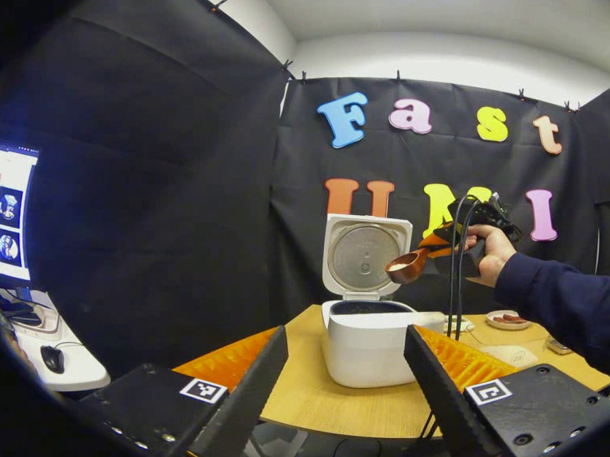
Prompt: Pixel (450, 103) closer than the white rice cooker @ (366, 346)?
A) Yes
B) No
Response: B

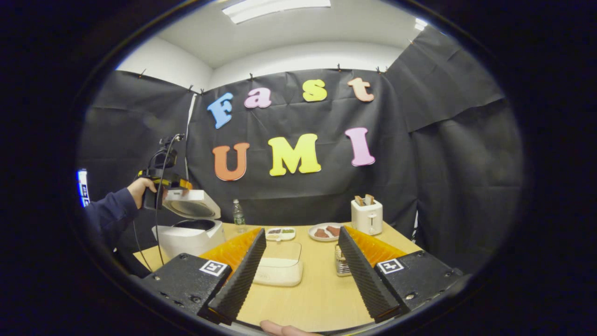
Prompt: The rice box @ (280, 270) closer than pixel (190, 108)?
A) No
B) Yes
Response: B

